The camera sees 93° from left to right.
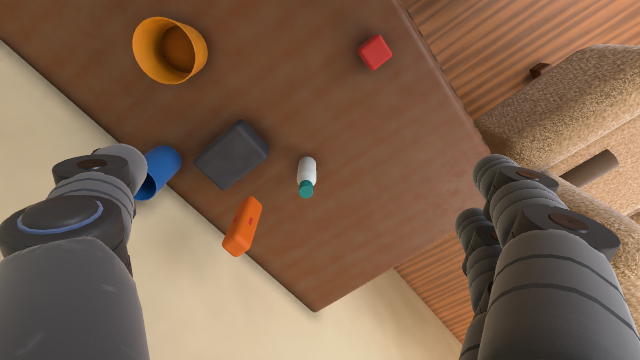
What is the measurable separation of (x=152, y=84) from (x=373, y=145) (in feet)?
1.50

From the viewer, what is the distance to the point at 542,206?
0.09 meters

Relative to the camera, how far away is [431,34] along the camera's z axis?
1359 millimetres

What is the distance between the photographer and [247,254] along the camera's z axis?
776 millimetres

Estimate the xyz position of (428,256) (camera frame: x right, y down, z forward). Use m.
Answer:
(0.677, 0.478, 1.902)

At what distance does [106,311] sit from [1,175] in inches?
21.44

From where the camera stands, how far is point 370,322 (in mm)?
1154

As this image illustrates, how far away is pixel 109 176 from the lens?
11.3 cm

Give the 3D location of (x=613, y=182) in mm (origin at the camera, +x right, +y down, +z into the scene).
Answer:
(1034, 9, 1073)

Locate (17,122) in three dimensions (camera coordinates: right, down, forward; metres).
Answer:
(-0.487, -0.093, 0.490)

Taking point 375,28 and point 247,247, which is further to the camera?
point 375,28

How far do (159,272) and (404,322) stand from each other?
128.6cm

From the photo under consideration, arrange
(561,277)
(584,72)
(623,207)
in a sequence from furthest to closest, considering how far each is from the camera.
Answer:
(623,207)
(584,72)
(561,277)

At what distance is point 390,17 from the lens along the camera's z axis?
548mm

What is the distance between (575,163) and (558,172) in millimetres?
58

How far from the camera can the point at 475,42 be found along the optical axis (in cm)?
137.6

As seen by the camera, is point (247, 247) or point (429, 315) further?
point (429, 315)

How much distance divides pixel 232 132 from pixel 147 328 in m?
0.35

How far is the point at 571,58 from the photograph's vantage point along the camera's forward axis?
105.0 cm

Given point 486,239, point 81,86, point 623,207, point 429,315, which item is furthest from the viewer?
point 429,315

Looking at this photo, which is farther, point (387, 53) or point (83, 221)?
point (387, 53)

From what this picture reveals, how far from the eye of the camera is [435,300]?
6.782 ft

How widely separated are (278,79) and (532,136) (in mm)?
793
